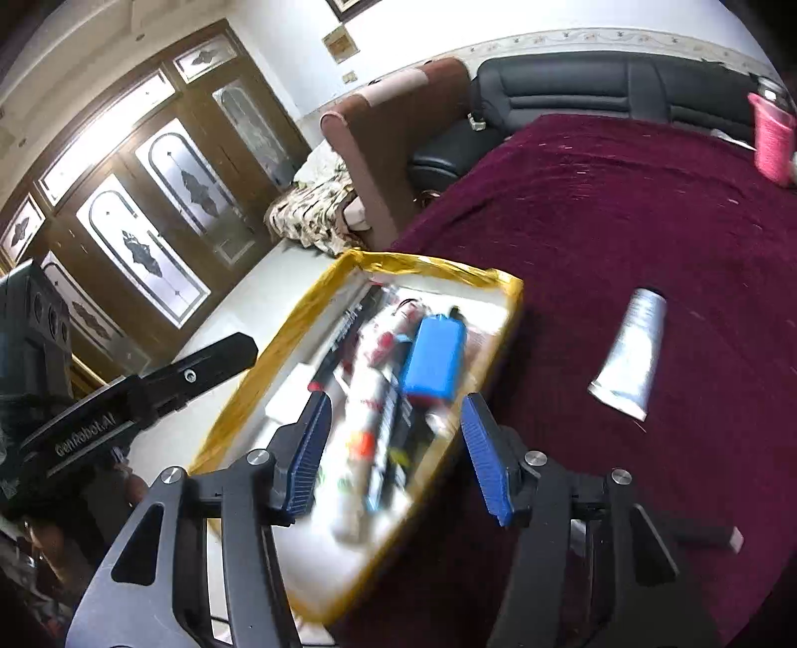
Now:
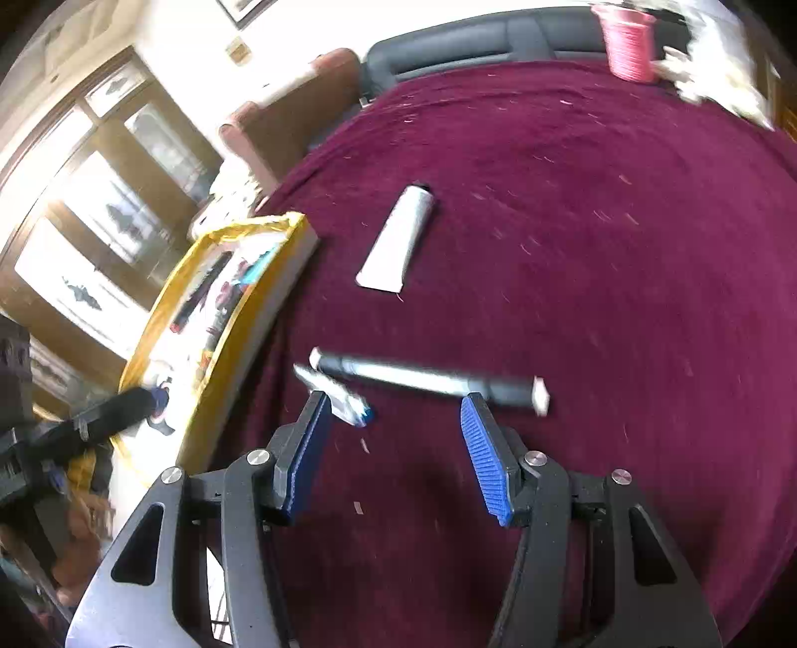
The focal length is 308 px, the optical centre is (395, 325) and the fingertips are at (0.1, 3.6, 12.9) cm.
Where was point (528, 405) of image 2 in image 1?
[728, 544]
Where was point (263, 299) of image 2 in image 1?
[480, 389]
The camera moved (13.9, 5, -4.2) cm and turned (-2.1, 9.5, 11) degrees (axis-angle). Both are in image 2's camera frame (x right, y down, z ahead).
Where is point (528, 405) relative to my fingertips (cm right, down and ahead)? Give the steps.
Match in image 1: (728, 544)
Lens distortion: too large to triangulate
Depth: about 13.5 cm
Right of the camera: about 6.4 cm
Down from the camera: about 3.8 cm
Offset = (right, down, depth) - fingertips = (6.4, 3.8, 13.5) - (0.1, 3.6, 12.9) = (6.3, 0.2, 0.6) cm
Between the fingers? no
